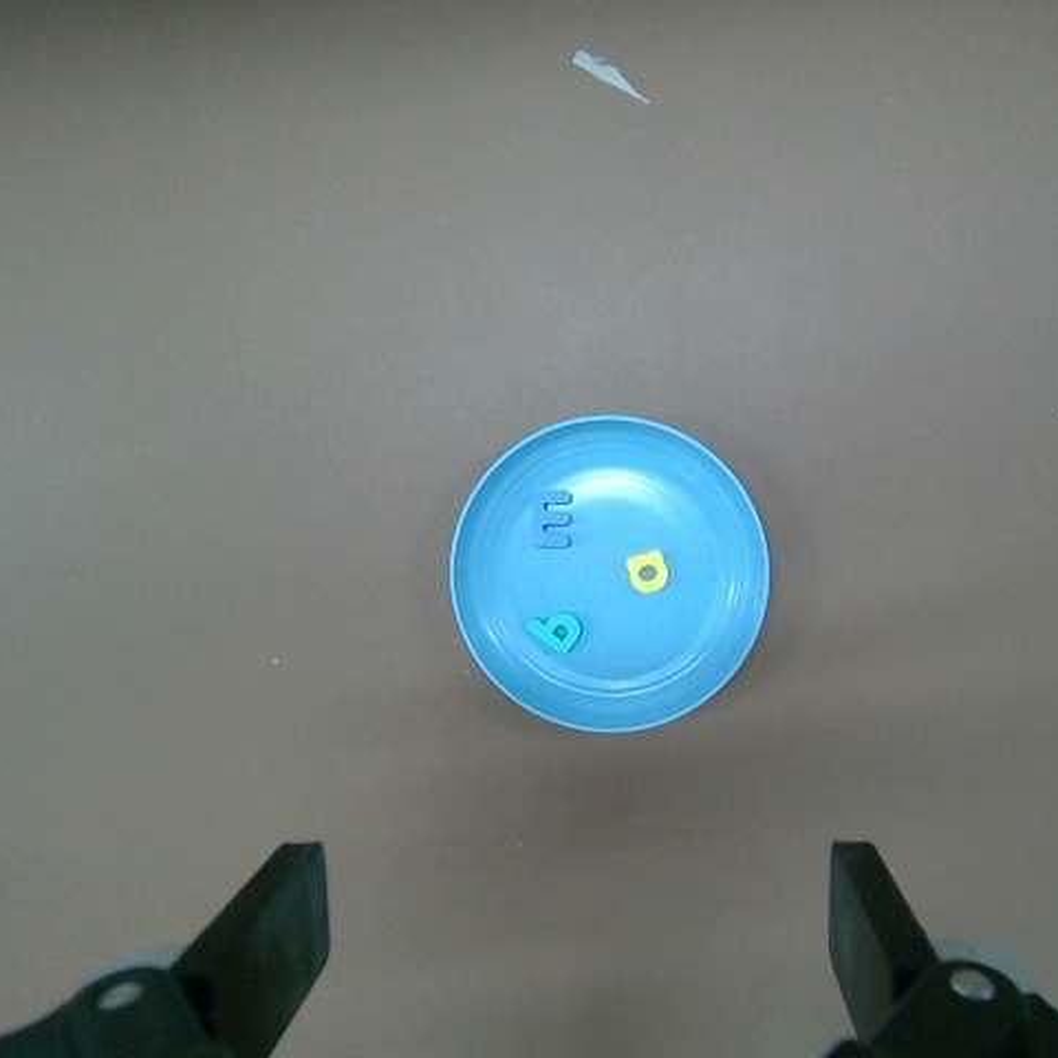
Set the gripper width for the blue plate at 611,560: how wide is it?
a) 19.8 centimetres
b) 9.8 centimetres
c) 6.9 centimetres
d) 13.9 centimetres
a)
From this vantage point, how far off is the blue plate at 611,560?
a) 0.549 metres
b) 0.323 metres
a)
